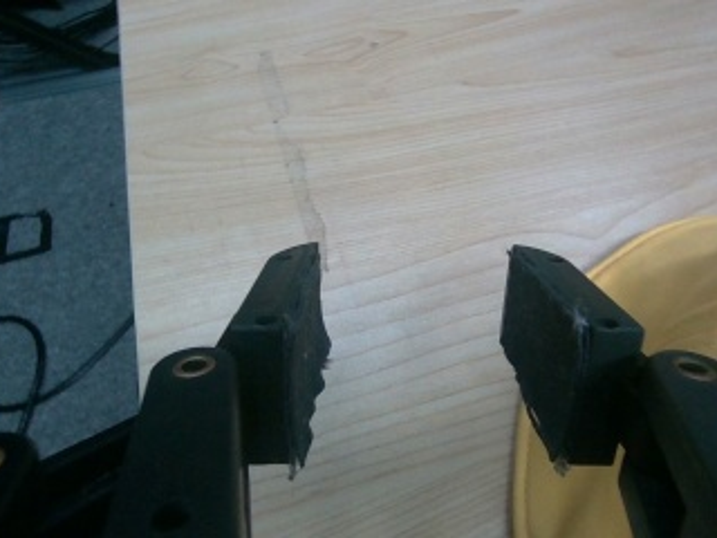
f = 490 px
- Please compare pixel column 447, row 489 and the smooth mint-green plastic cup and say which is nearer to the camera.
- I don't see the smooth mint-green plastic cup anywhere in the frame.
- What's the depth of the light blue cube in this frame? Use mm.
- There isn't a light blue cube in this view.
